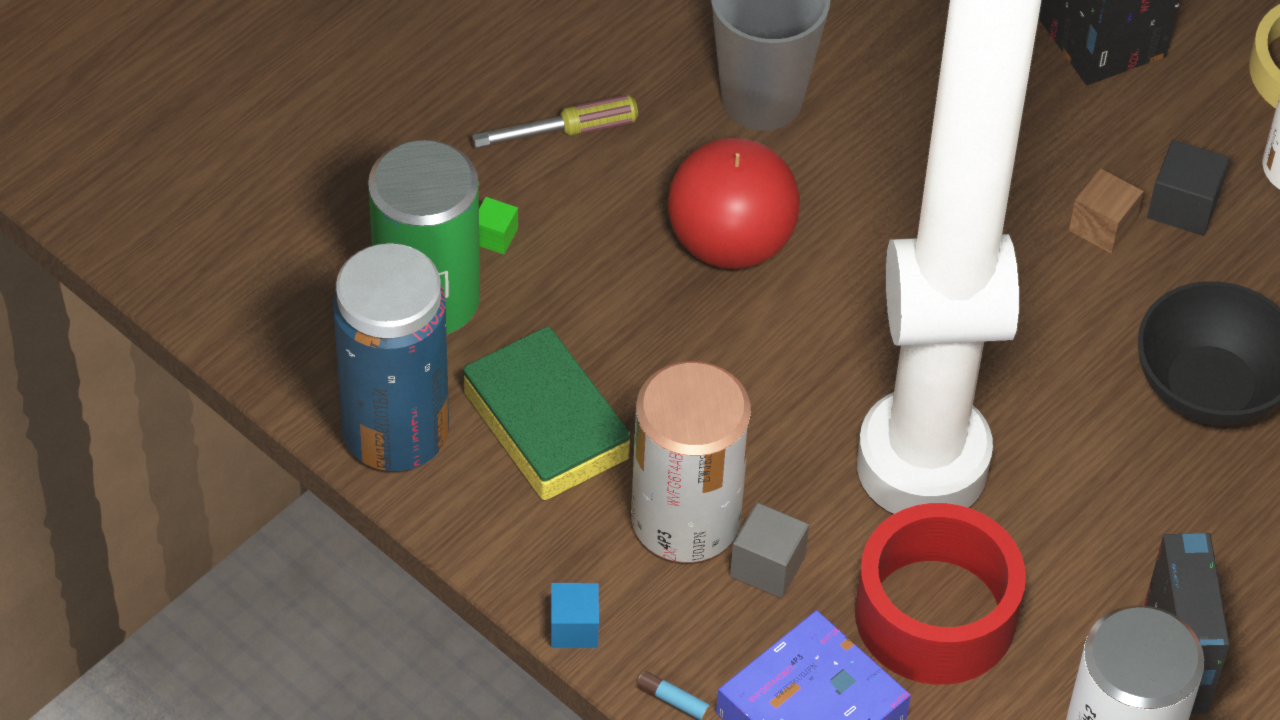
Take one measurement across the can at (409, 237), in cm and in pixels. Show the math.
True size ≈ 6.4 cm
Opposite edges: (372, 238), (478, 236)
Size in pixels = √((478 − 372)² + (238 − 236)²) = 106 px
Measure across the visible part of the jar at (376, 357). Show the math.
True size ≈ 6.4 cm
Opposite edges: (337, 359), (446, 355)
Size in pixels = √((446 − 337)² + (359 − 355)²) = 109 px
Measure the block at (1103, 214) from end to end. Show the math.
True size ≈ 4.4 cm
Opposite edges: (1089, 241), (1122, 180)
Size in pixels = √((1122 − 1089)² + (241 − 180)²) = 69 px
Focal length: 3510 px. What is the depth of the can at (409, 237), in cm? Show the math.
Distance from the camera = focal length × true size / size in pixels = 3510 × 6.4 / 106 = 211.9 cm
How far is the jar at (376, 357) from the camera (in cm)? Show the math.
Distance from the camera = focal length × true size / size in pixels = 3510 × 6.4 / 109 = 206.1 cm
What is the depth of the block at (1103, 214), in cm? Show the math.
Distance from the camera = focal length × true size / size in pixels = 3510 × 4.4 / 69 = 223.8 cm
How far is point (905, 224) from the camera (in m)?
2.25
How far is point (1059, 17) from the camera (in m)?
2.33
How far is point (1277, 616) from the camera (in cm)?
208.8
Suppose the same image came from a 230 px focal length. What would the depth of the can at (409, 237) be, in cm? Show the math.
Distance from the camera = focal length × true size / size in pixels = 230 × 6.4 / 106 = 13.9 cm
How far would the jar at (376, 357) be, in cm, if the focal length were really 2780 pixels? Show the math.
Distance from the camera = focal length × true size / size in pixels = 2780 × 6.4 / 109 = 163.2 cm
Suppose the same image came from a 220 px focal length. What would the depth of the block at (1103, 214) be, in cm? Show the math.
Distance from the camera = focal length × true size / size in pixels = 220 × 4.4 / 69 = 14.0 cm
